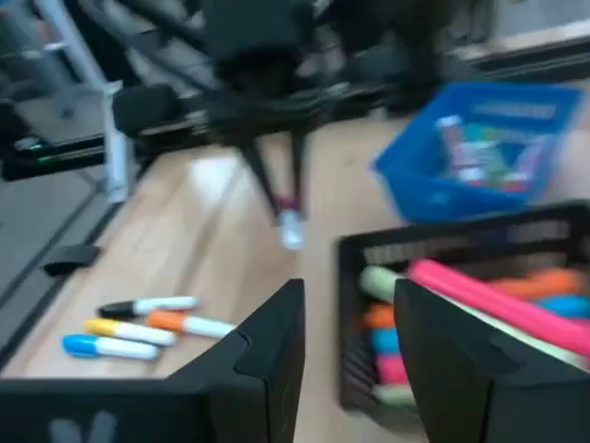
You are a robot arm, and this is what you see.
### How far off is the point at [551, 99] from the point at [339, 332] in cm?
27.3 cm

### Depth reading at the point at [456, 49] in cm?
51.3 cm

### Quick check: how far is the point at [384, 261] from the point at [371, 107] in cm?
28.4 cm

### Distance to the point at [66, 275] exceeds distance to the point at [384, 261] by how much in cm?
15.0 cm

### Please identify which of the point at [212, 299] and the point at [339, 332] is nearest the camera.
The point at [339, 332]

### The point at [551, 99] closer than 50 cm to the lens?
Yes

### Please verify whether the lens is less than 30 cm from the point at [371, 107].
No

